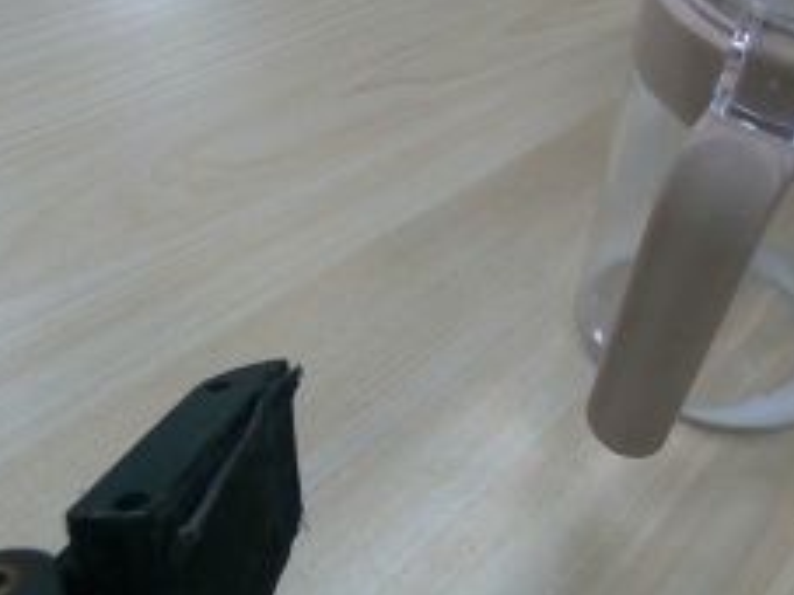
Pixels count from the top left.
Query: the beige handle broader than 3 cm
Format: JSON
Result: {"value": false}
